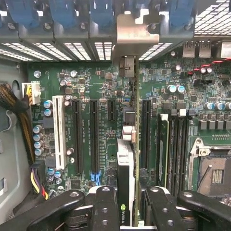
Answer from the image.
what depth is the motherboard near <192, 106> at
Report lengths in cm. Approx. 23.0 centimetres.
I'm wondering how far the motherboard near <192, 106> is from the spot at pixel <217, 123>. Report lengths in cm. Approx. 3.7 centimetres.
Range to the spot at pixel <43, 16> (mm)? Approx. 106 millimetres.
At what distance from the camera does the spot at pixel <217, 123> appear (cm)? Approx. 22.8 centimetres.
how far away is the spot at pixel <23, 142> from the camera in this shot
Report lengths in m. Approx. 0.219 metres.
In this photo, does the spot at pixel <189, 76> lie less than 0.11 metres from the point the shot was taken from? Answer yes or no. No.
